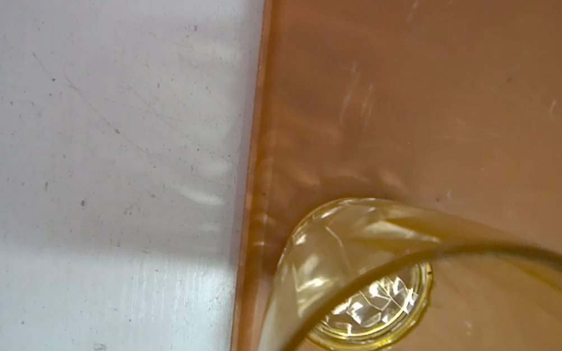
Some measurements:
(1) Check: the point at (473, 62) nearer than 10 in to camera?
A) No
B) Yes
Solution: B
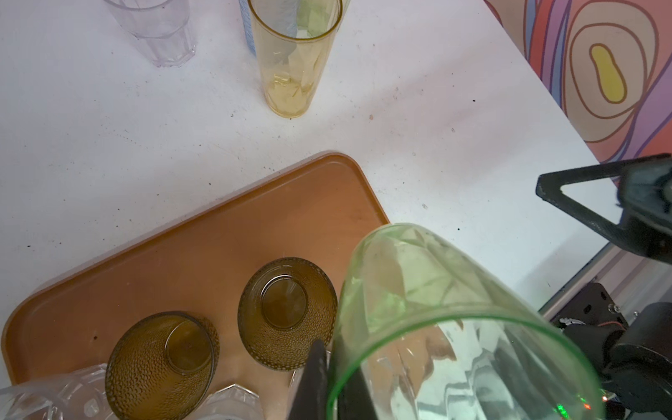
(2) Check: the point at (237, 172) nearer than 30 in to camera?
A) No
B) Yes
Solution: B
